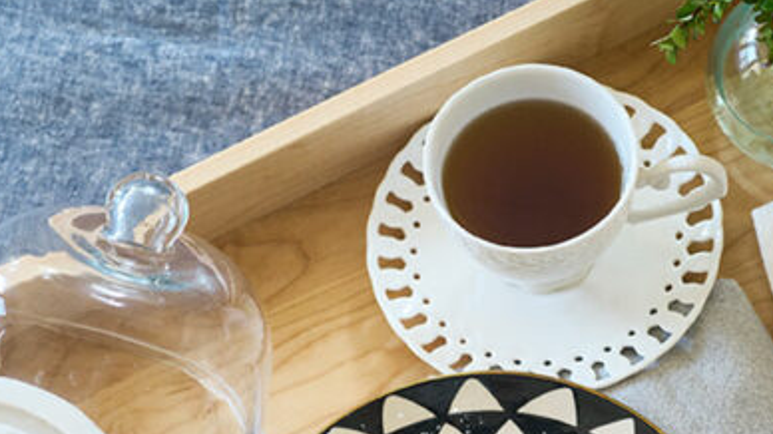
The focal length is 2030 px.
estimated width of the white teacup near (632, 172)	9 cm
